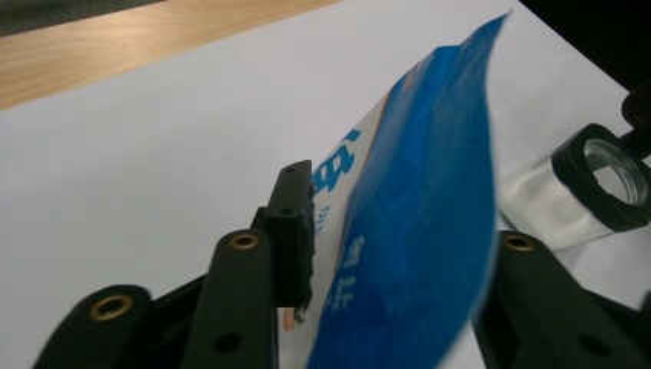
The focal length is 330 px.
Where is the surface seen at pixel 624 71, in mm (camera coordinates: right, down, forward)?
(548, -208, 608)

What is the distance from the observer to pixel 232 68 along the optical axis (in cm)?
29.3

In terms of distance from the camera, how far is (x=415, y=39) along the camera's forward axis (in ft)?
1.298

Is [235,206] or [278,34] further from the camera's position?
[278,34]

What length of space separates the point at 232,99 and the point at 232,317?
0.250 m

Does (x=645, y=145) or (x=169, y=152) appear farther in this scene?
(x=645, y=145)

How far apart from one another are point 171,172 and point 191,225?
4.2cm

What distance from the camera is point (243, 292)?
0.060 metres

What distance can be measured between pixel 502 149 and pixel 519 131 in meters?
0.046

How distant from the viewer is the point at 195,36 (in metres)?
0.326

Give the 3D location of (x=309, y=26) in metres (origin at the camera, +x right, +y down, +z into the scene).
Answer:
(-0.017, -0.167, 0.352)

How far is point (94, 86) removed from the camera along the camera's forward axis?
0.246 m

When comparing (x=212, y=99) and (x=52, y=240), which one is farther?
(x=212, y=99)

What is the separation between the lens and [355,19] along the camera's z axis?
0.382 metres

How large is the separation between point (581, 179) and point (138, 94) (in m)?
0.332

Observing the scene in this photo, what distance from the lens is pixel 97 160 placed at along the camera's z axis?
221 millimetres

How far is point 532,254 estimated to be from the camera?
0.070 meters

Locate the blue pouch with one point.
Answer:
(415, 223)
